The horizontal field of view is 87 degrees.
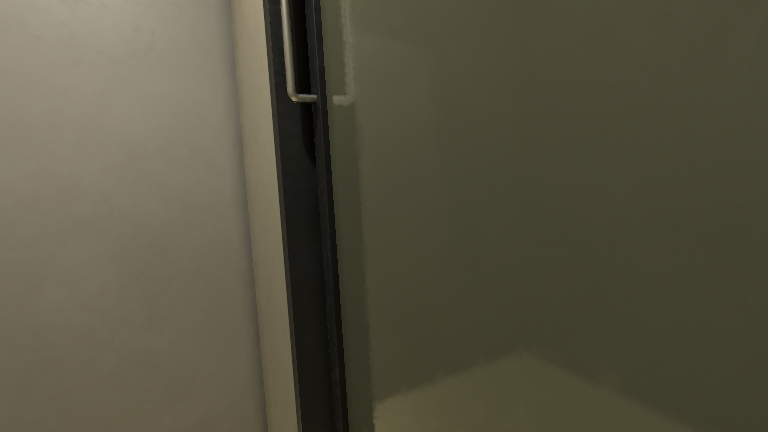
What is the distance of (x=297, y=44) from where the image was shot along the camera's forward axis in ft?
2.532

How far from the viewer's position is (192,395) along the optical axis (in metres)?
1.097

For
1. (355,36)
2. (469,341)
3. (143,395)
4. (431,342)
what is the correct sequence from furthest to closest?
1. (143,395)
2. (355,36)
3. (431,342)
4. (469,341)

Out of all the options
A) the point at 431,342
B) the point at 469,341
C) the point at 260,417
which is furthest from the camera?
the point at 260,417

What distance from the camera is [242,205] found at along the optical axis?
3.696 feet

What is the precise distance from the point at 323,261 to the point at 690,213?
65.1 centimetres

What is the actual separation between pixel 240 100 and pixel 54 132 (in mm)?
414

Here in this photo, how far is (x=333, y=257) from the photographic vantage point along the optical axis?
2.571ft

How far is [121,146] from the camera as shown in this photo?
3.220 ft

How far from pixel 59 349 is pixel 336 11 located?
38.53 inches

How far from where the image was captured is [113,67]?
963mm

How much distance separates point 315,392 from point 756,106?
0.822 metres

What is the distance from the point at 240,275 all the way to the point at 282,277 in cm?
32.5

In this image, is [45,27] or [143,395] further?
[143,395]

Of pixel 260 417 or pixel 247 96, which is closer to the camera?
pixel 247 96

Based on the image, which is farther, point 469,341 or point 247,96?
point 247,96

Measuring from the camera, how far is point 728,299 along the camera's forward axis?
0.243m

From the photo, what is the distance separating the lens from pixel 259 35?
839 mm

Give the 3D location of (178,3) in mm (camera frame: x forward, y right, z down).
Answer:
(1019, -515, -532)

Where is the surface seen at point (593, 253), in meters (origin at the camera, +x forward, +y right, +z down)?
(0.316, 0.163, 0.029)

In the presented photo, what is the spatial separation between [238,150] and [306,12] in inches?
18.70

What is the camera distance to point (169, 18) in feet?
3.320

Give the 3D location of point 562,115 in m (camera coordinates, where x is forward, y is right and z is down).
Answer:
(0.328, 0.144, -0.081)
